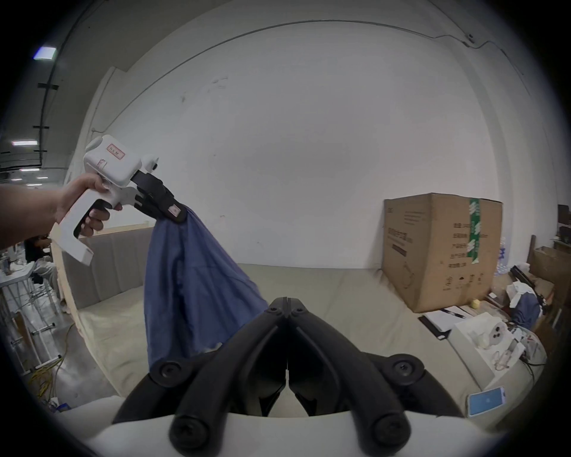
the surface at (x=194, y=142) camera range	137.3 centimeters
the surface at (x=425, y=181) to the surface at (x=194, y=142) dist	204.6 centimeters
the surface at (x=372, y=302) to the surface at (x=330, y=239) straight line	57.7 centimeters
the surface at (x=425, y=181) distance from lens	94.8 centimeters
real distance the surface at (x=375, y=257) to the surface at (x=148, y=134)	293.0 centimeters
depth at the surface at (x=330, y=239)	117.8 centimeters
